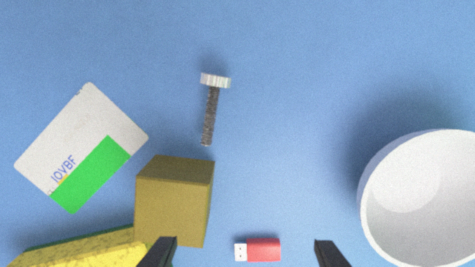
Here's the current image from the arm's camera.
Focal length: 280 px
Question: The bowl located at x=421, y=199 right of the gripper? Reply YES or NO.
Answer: YES

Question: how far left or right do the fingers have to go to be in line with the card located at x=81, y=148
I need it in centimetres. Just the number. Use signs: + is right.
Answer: -11.4

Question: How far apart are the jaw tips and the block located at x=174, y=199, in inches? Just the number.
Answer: 2.1

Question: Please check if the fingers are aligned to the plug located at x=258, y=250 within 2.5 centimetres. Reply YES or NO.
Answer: NO

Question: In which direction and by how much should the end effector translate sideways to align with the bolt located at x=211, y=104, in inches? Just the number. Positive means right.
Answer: -0.8

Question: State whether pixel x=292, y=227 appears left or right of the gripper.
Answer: right

